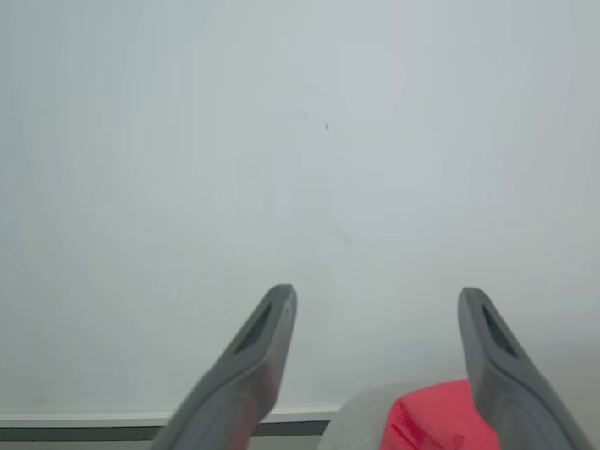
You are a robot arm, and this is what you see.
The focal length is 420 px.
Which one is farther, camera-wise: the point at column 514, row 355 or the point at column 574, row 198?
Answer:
The point at column 574, row 198
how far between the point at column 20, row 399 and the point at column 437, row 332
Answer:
78.3 centimetres
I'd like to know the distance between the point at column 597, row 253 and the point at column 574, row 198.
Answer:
11.7 centimetres
